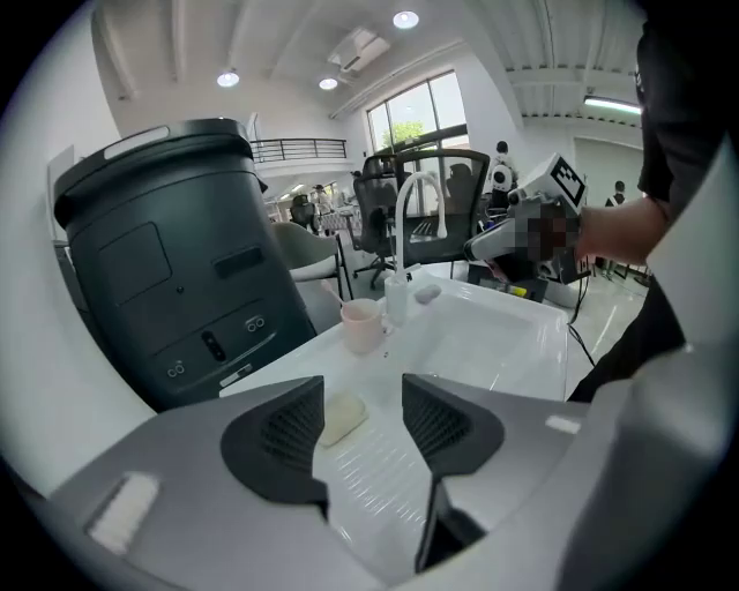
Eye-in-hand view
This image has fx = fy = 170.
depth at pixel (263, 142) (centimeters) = 424
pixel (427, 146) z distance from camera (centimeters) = 420
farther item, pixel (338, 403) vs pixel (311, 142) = pixel (311, 142)
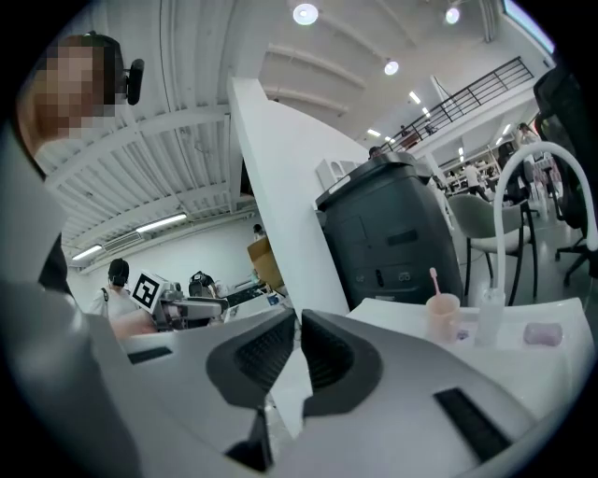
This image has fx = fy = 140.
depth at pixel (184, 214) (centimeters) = 235
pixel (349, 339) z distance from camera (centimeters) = 6
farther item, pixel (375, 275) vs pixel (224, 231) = pixel (224, 231)
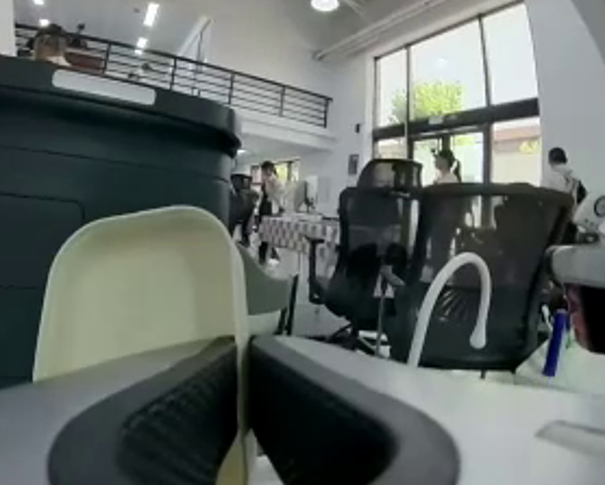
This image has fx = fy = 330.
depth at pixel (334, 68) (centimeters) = 768
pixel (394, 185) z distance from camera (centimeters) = 156
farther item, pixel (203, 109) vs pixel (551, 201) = pixel (551, 201)
